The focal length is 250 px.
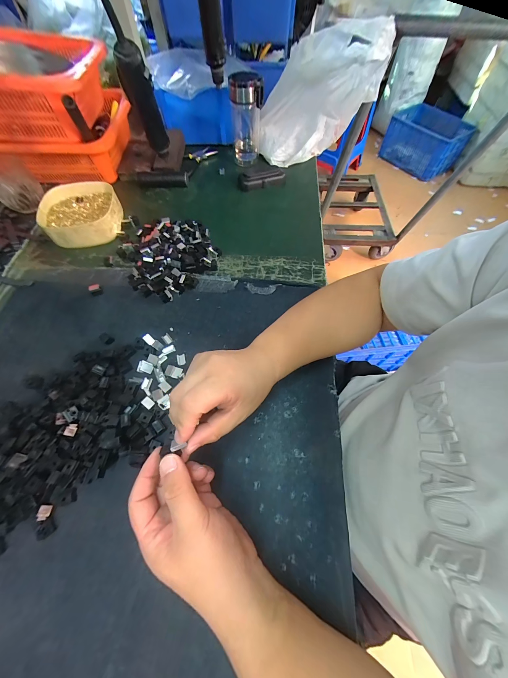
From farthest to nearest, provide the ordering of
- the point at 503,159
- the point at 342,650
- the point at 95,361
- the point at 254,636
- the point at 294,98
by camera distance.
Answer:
the point at 503,159 → the point at 294,98 → the point at 95,361 → the point at 342,650 → the point at 254,636

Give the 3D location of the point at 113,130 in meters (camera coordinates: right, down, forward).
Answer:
(-0.294, -0.436, 0.518)

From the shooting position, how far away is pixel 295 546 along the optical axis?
10.63 inches

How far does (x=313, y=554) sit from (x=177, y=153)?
0.804m

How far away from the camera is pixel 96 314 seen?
0.415 meters

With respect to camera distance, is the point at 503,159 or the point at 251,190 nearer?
the point at 251,190

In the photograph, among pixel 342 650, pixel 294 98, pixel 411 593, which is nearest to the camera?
pixel 342 650

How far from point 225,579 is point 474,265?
353 mm

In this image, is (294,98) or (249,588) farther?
(294,98)

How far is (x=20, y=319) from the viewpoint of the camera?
1.350 feet

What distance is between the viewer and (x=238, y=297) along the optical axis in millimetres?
433

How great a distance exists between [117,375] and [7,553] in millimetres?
214

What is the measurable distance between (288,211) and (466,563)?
1.967 feet

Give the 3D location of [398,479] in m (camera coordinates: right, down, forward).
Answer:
(0.153, 0.149, 0.262)

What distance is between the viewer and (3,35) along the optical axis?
525 mm

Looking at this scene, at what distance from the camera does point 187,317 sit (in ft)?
1.348

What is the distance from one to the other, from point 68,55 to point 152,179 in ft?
1.070

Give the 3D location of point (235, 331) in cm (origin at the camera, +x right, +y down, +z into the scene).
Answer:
(-2.9, -1.2, 39.3)

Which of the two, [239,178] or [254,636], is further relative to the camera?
[239,178]

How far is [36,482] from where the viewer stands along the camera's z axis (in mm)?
282

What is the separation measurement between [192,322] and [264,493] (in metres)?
0.263

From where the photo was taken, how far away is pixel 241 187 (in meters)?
0.573

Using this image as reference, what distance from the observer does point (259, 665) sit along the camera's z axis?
0.575 ft
